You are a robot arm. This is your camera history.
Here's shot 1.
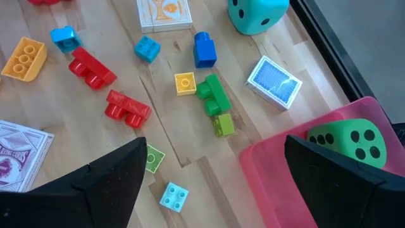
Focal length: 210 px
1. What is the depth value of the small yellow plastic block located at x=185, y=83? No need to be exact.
345 mm
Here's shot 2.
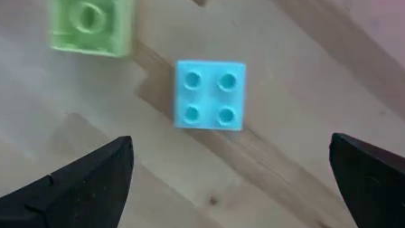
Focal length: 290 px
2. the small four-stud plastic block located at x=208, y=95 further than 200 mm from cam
nope
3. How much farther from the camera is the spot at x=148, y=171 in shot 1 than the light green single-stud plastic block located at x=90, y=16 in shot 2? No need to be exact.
184 mm
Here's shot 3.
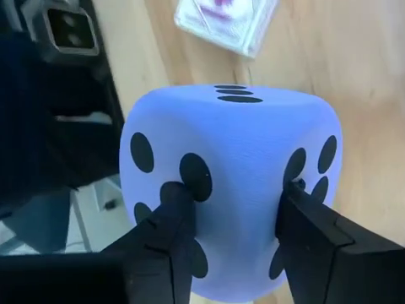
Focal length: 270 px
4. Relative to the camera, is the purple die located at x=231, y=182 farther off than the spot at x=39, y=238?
nope
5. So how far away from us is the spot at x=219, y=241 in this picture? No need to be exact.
93 mm
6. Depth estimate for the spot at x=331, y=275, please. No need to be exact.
61 mm
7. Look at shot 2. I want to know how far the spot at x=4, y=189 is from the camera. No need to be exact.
183 mm
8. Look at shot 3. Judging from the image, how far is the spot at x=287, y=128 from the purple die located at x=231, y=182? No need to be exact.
26 mm
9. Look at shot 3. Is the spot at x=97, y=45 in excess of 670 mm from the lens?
nope
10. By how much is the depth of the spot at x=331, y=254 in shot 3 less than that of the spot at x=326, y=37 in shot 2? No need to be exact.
84 mm
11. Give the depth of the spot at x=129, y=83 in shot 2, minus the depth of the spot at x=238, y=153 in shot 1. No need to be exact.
-190 mm
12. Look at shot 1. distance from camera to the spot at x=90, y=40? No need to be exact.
350 mm
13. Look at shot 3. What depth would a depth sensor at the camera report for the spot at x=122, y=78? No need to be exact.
278 mm
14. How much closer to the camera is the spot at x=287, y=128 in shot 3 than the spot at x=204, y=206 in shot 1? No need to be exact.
231 mm
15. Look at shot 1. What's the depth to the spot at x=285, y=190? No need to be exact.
346 mm
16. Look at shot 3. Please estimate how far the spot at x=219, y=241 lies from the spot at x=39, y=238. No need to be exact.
1308 mm
